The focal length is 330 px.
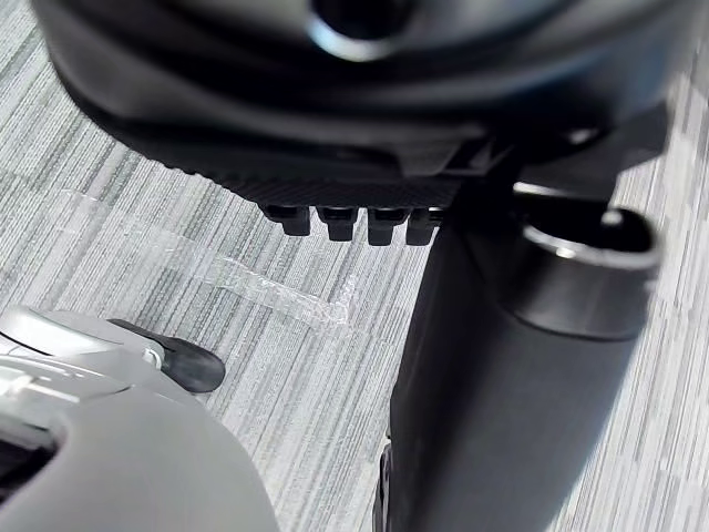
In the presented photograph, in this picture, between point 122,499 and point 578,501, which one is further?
point 578,501

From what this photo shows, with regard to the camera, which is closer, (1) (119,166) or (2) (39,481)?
(2) (39,481)

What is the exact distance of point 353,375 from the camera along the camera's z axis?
64.1 cm

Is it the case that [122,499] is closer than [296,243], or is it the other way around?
[122,499]

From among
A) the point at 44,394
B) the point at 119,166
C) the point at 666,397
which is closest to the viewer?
the point at 44,394

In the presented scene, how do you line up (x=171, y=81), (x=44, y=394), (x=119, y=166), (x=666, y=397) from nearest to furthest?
(x=171, y=81) < (x=44, y=394) < (x=119, y=166) < (x=666, y=397)

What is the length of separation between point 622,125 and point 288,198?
0.058 metres

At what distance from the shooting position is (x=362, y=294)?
658 mm

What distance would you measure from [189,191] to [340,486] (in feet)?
1.959

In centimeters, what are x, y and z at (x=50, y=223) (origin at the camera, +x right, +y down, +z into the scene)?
(-48.1, -8.8, 49.6)

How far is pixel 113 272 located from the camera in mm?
519

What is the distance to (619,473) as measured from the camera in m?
0.856

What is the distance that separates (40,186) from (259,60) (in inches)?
26.59

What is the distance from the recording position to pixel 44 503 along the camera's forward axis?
104 millimetres

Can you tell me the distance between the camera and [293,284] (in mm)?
610

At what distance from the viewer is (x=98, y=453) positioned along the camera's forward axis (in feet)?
0.448

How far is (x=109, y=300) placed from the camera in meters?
0.514

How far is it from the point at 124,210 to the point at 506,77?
0.642 metres

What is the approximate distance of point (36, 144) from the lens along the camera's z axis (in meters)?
0.496

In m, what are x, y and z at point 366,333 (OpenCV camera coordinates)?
(-0.004, 0.103, 0.655)

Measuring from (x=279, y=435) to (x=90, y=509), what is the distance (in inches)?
20.34

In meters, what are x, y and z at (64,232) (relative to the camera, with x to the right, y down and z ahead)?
(-0.463, -0.075, 0.502)

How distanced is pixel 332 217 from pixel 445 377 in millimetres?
91
